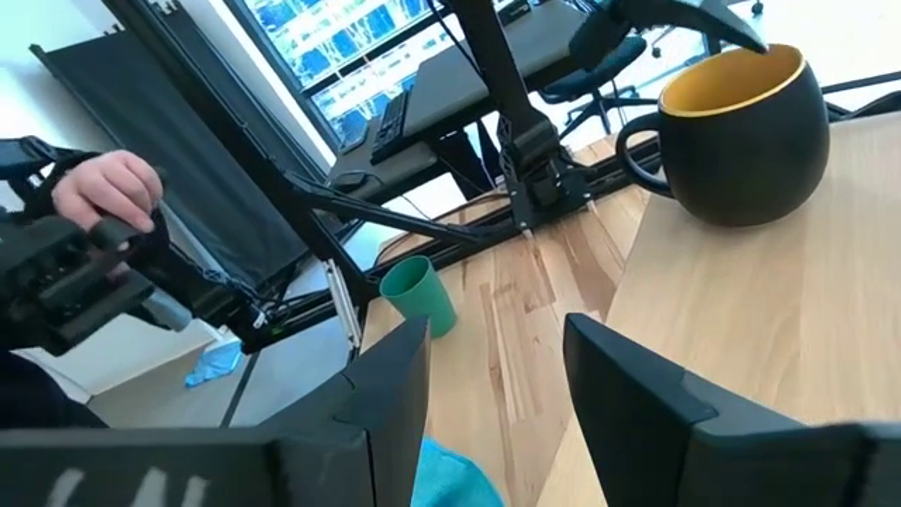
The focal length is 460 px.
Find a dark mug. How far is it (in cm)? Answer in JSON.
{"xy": [739, 120], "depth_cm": 27.9}
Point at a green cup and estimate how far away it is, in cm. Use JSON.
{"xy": [414, 304], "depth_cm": 60.7}
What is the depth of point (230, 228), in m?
3.059
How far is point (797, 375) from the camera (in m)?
0.254
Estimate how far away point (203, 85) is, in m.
0.600
